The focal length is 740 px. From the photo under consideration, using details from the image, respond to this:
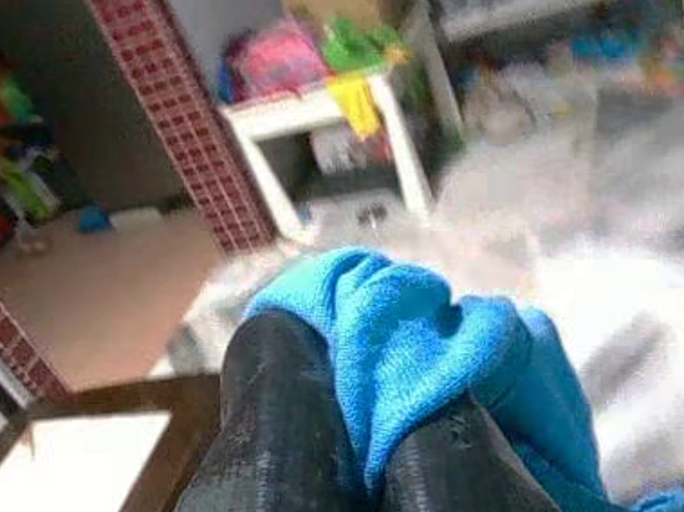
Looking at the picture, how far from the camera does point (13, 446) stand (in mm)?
996

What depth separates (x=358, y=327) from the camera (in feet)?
0.24

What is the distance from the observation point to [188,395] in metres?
0.94

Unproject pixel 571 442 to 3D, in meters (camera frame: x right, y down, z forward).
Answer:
(0.031, 0.025, 0.099)

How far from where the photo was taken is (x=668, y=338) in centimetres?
132.1

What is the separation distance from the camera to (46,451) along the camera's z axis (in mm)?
957

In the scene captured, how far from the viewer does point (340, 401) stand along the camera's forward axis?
0.07m

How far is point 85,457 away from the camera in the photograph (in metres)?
0.92

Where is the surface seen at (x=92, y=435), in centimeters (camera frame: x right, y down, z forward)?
(-33.9, 24.3, 95.0)

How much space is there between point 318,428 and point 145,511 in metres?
0.81

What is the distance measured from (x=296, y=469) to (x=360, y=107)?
1.80 m

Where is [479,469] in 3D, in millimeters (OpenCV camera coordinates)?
(12, 18, 62)

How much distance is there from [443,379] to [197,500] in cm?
2.6

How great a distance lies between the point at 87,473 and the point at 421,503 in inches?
36.71

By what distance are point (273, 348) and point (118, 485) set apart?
86.2 cm

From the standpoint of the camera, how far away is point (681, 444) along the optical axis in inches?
44.76

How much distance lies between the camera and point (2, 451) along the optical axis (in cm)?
99.3

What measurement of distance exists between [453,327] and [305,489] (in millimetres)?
30
